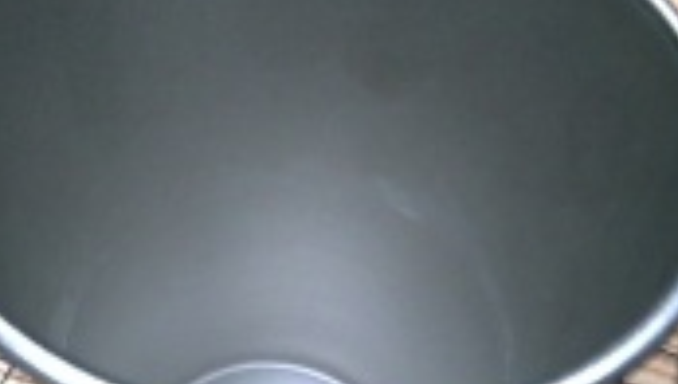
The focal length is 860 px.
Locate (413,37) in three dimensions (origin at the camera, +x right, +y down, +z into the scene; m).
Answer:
(0.010, -0.022, 0.130)

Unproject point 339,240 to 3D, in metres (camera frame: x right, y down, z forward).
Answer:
(0.000, 0.009, 0.158)

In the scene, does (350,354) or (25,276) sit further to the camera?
(350,354)

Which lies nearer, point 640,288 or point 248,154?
point 640,288

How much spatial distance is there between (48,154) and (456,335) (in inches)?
2.94

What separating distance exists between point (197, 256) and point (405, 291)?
39 millimetres

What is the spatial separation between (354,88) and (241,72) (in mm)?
18

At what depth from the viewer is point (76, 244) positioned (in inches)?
4.99

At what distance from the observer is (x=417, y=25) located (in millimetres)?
129

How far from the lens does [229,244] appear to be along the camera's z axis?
0.516 ft

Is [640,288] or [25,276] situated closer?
[640,288]

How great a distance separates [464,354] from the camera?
14.6cm

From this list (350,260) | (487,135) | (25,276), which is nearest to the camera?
(25,276)

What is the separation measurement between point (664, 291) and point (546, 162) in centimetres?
4.6

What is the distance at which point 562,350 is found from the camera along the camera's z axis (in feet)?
0.363

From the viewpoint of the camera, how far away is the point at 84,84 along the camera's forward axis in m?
0.118

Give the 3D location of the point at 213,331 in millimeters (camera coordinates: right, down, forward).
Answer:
(-26, 29, 171)

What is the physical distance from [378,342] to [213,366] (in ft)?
0.118

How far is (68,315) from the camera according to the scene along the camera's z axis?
127 millimetres

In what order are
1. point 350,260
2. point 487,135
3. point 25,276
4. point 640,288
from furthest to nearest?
point 350,260
point 487,135
point 25,276
point 640,288

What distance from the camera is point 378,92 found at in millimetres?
138

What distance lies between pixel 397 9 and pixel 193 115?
0.036m

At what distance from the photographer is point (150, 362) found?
16.2cm
